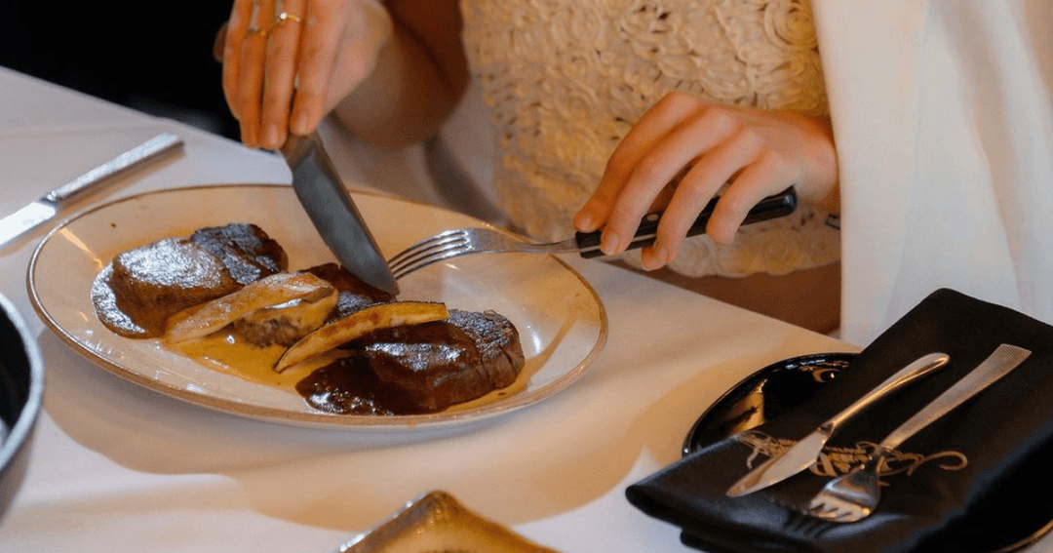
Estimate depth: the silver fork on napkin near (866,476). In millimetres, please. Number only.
718

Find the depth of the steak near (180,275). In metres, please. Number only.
0.843

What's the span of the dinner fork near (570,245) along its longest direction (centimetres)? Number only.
22.2

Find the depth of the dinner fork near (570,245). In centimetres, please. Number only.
87.8

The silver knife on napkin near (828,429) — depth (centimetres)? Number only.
74.3

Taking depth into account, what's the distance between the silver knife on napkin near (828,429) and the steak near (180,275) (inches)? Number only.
13.3

